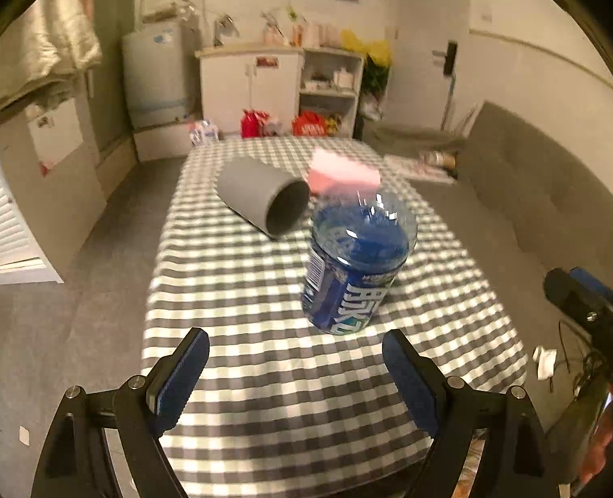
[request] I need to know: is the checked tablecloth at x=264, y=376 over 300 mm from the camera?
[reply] no
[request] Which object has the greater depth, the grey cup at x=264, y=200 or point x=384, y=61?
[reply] point x=384, y=61
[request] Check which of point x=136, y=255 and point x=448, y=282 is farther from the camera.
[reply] point x=136, y=255
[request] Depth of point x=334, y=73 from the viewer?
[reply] 1640 mm
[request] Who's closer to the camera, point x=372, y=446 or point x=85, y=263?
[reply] point x=372, y=446
